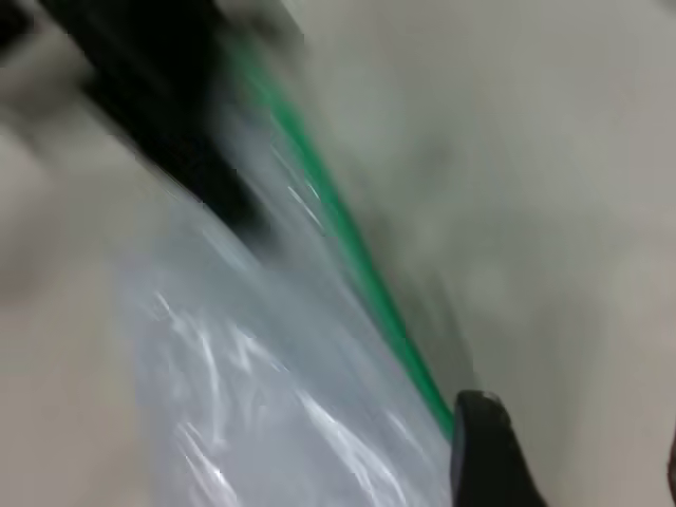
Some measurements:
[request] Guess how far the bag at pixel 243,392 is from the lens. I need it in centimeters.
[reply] 40.1
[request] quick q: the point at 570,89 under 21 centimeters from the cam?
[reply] no
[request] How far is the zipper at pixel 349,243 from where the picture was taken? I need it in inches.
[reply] 16.4
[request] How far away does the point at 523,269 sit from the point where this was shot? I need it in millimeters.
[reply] 359
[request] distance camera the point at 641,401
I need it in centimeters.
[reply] 30.9
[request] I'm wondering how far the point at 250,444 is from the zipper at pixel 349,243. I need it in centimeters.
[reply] 13.8
